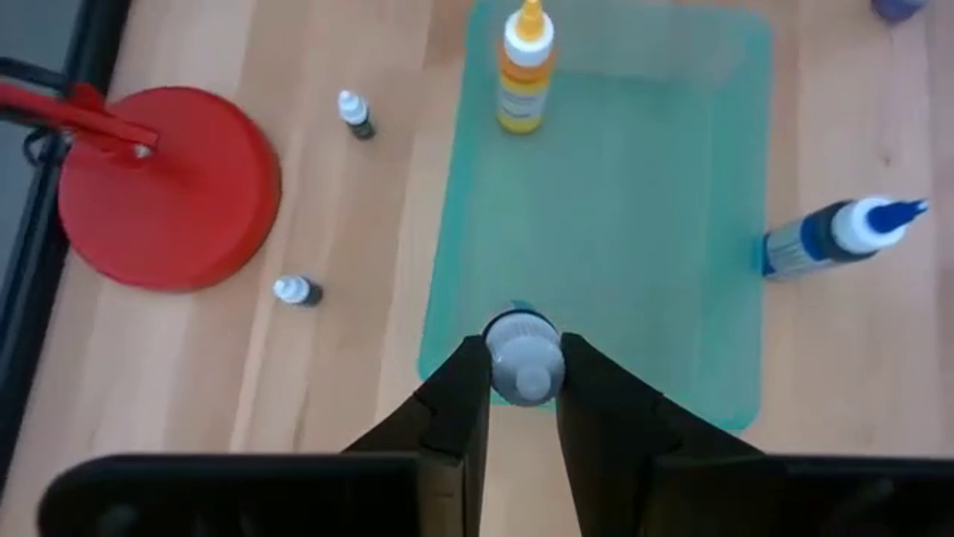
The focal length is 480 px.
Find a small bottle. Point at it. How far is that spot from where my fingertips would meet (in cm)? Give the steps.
Where the fingertips would meet: pixel (526, 357), depth: about 11.0 cm
Small bottle: pixel (845, 231), depth: about 25.4 cm
Forward = object depth - fingertip depth = 25.4 - 11.0 = 14.4 cm
Right of the fingertips: about 18.4 cm
Down from the fingertips: about -4.1 cm
Straight-line distance = sqrt(forward^2 + right^2 + down^2) = sqrt(14.4^2 + 18.4^2 + (-4.1)^2) = 23.7 cm
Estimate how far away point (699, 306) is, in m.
0.33
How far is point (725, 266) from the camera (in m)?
0.34
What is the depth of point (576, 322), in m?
0.33
